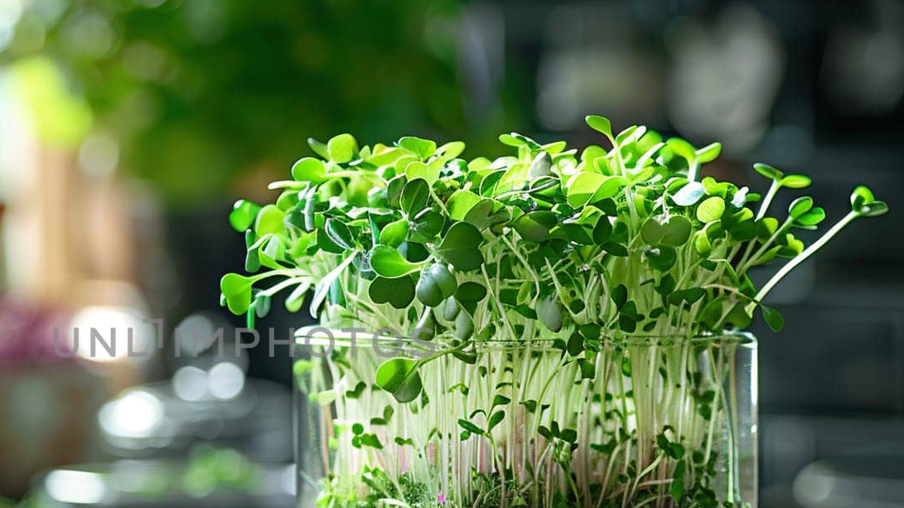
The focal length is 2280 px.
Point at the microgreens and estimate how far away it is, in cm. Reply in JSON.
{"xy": [523, 243], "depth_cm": 52.7}
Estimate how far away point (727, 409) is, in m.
0.56
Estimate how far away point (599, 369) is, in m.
0.54
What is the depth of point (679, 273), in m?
0.55
